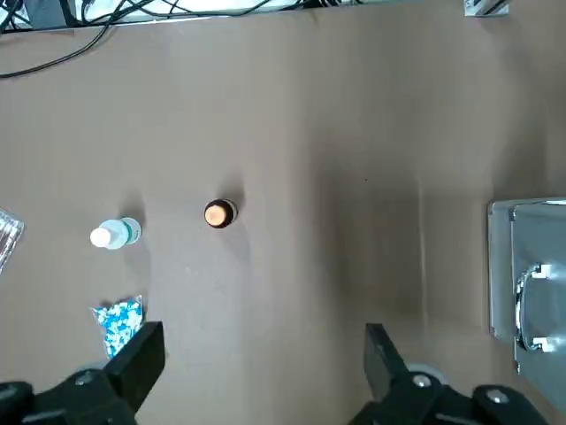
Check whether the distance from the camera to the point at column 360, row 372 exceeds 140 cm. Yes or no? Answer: No
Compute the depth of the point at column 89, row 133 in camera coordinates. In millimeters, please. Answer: It's about 587 mm away.
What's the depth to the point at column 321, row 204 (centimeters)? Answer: 60.4 cm or so.
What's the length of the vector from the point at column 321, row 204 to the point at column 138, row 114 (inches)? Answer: It comes to 13.9 in.
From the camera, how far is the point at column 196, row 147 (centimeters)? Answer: Close to 59.3 cm.
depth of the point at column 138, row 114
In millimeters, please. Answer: About 587 mm.
